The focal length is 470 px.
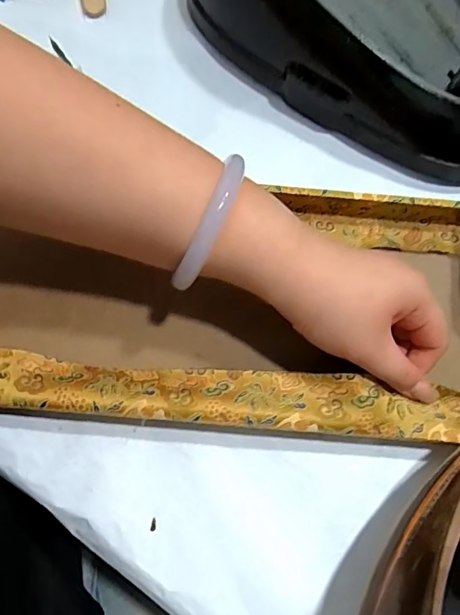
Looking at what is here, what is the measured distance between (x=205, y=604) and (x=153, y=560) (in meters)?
0.043

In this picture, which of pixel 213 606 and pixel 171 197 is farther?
pixel 213 606

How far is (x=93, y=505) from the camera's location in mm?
303

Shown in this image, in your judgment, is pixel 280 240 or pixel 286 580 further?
pixel 286 580

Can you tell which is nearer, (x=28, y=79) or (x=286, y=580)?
(x=28, y=79)

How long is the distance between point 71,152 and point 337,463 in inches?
9.90

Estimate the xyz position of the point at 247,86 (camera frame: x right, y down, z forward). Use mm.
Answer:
(13, -178, 401)

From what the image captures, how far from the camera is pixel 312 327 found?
28.7cm

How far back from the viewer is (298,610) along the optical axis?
29.0 centimetres

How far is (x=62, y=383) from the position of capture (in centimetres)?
30.3

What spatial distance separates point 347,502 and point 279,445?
0.058 meters

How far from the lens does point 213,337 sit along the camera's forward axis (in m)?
0.340

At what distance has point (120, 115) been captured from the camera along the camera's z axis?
0.816 ft

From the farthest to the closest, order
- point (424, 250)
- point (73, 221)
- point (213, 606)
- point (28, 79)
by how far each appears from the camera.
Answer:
point (424, 250), point (213, 606), point (73, 221), point (28, 79)

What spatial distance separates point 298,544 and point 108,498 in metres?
0.130

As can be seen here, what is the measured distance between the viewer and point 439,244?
367 mm

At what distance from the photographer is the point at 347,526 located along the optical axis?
30.8cm

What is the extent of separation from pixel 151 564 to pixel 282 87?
0.363 meters

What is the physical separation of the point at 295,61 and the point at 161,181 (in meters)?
0.188

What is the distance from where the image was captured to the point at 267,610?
11.40 inches

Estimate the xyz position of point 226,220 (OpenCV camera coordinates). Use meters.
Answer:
(-0.002, -0.046, 0.258)

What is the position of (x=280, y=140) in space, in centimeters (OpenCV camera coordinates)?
(4.1, -13.5, 40.2)

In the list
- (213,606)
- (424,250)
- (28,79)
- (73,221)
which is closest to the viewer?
(28,79)
